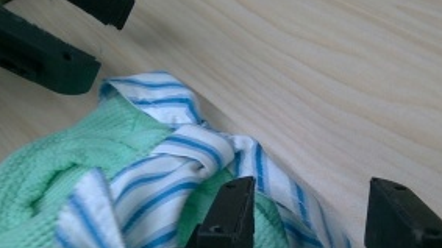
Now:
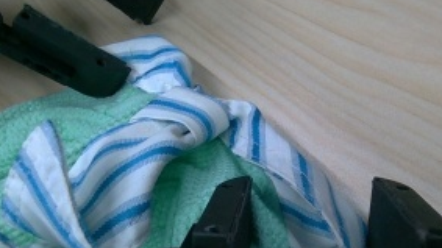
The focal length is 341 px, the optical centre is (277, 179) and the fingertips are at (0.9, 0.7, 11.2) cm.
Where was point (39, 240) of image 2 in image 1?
out of view
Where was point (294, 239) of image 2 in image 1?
out of view
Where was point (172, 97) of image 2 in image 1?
[186, 134]
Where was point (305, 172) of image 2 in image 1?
[302, 200]
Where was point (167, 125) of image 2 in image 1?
[186, 162]
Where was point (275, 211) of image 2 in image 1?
[278, 227]
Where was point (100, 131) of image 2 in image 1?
[125, 165]
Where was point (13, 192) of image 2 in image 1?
[64, 223]
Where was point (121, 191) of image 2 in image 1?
[153, 221]
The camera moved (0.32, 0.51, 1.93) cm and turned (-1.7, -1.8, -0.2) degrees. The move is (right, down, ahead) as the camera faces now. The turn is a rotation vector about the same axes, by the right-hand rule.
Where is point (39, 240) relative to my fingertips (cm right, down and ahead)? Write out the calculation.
Match in image 1: out of view, so can't triangulate
Estimated depth ~ 8.5 cm
Right of the camera = (x - centre x) * depth / focal length = (39 - 277) * 8.5 / 341 = -5.9 cm
Down from the camera = (y - centre y) * depth / focal length = (240 - 179) * 8.5 / 341 = 1.5 cm
From the fingertips = (right, down, depth) - fingertips = (-5.9, 1.5, 8.5) - (0.9, 0.7, 11.2) = (-6.8, 0.8, -2.7) cm
Between the fingers? no
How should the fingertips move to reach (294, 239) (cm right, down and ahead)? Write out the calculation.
Match in image 1: out of view, so can't triangulate
Estimated depth ~ 9.3 cm
Right of the camera = (x - centre x) * depth / focal length = (294 - 277) * 9.3 / 341 = 0.5 cm
Down from the camera = (y - centre y) * depth / focal length = (239 - 179) * 9.3 / 341 = 1.6 cm
From the fingertips = (right, down, depth) - fingertips = (0.5, 1.6, 9.3) - (0.9, 0.7, 11.2) = (-0.4, 0.9, -1.9) cm
Between the fingers? yes
